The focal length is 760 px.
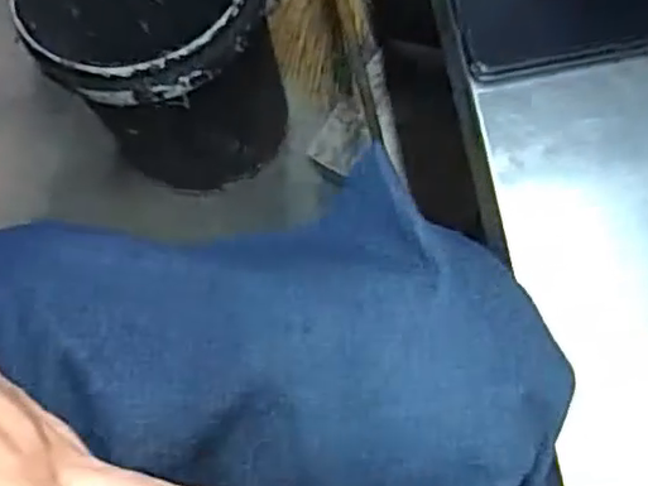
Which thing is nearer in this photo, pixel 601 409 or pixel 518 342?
pixel 518 342

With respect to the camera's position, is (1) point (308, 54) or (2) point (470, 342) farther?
(1) point (308, 54)

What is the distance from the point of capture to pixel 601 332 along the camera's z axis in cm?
38.9

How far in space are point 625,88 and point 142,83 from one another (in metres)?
0.643

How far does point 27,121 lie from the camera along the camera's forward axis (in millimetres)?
1431

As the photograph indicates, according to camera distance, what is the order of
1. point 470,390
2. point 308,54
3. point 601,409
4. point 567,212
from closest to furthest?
1. point 470,390
2. point 601,409
3. point 567,212
4. point 308,54

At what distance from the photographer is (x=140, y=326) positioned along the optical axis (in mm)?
347

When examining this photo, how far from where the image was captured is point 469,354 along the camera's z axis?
0.323 meters

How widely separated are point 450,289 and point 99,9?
0.953 m

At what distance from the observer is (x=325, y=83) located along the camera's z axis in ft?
4.245

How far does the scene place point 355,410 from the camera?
316mm

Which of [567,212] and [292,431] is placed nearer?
[292,431]

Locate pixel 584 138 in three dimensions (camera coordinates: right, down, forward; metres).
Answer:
(0.150, -0.060, 0.430)

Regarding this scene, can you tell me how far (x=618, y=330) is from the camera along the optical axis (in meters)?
0.389

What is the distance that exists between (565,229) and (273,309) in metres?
0.177

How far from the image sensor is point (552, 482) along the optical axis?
36.6cm

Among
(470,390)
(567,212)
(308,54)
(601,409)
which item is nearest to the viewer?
(470,390)

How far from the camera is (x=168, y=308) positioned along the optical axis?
1.143 feet

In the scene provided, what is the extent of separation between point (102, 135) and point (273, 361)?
119.6 cm

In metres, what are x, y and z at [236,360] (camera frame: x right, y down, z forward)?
(-0.037, 0.051, 0.327)

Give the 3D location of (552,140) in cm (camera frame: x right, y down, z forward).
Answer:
(13.2, -5.9, 43.0)

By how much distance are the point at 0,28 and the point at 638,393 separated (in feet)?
4.288

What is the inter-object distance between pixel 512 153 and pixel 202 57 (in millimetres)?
607
